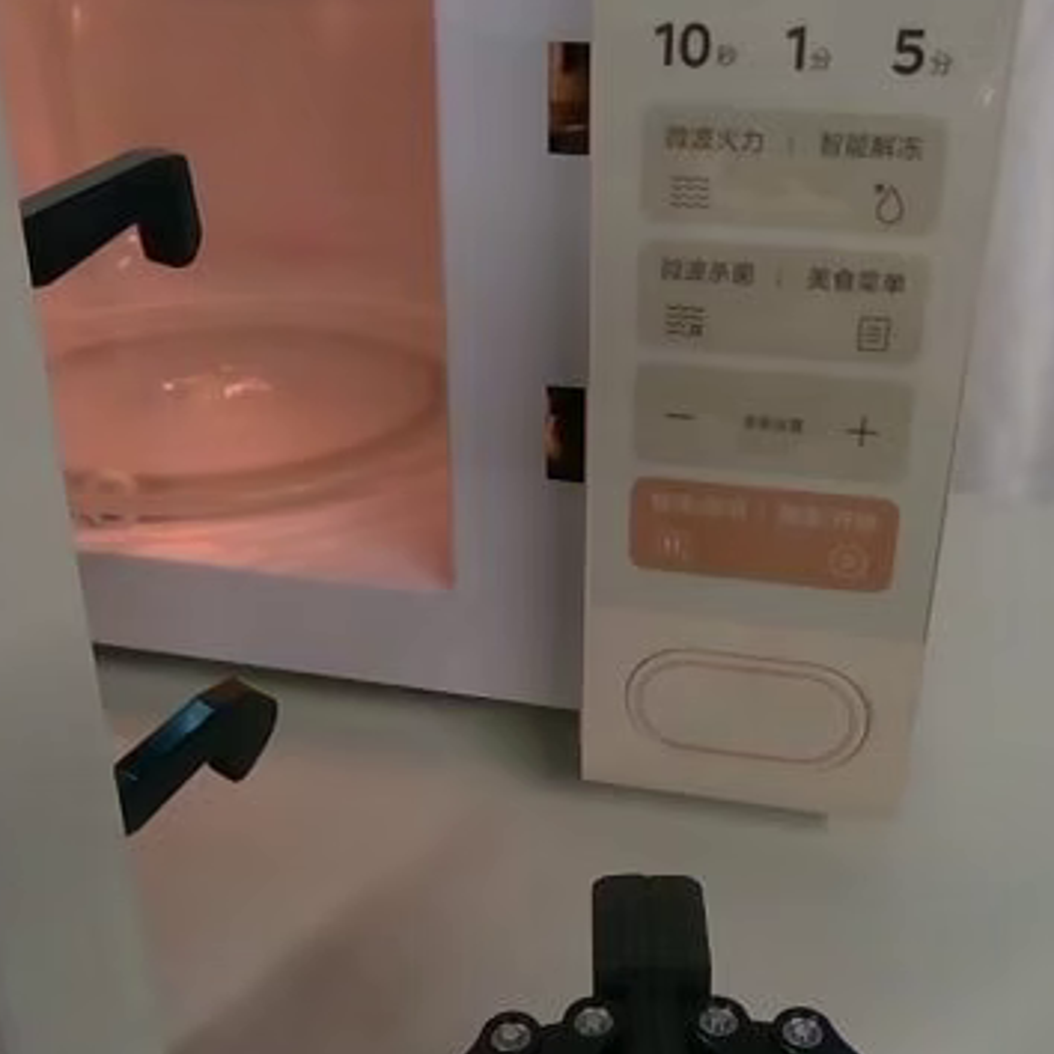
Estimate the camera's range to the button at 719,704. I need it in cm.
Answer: Depth: 27.7 centimeters.
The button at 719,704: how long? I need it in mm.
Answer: Around 55 millimeters long.
